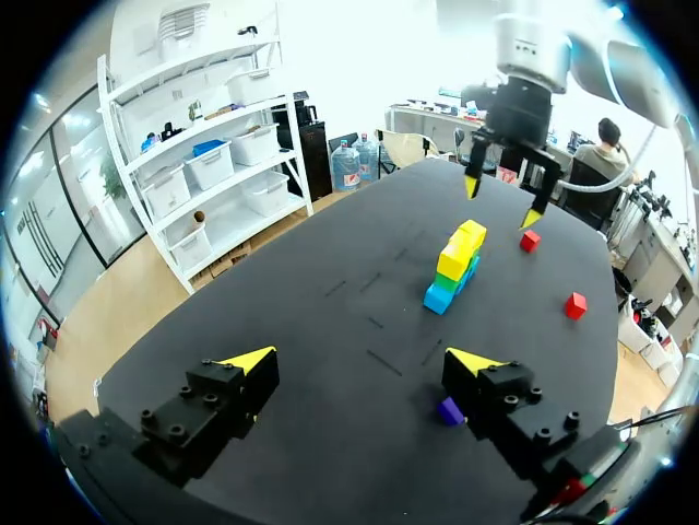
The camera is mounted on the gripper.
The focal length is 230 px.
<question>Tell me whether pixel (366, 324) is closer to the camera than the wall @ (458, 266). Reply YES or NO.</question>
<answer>NO</answer>
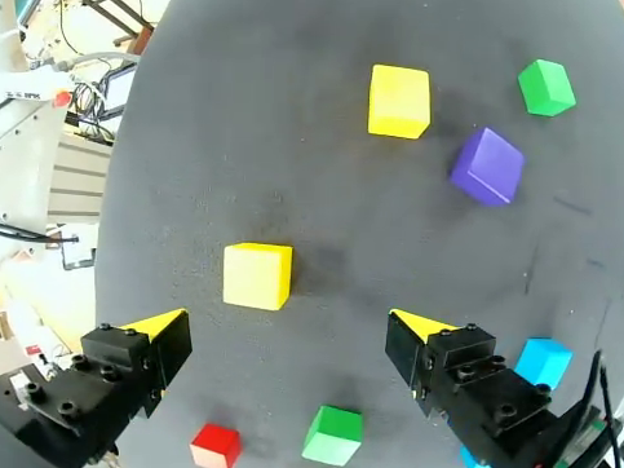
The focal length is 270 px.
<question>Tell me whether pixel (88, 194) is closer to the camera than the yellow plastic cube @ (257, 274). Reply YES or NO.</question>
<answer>NO</answer>
